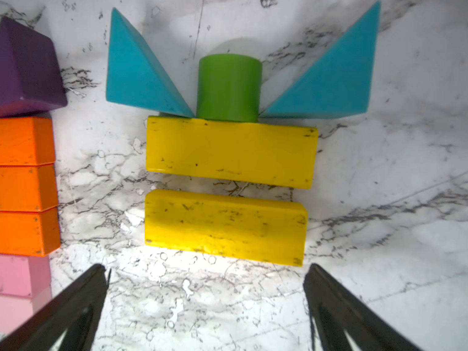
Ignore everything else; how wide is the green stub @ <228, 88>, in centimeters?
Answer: Maybe 3.3 cm.
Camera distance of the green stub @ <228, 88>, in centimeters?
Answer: Depth: 10.4 cm.
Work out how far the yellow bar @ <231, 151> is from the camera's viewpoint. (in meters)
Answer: 0.109 m.
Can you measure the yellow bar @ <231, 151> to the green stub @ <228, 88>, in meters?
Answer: About 0.030 m.
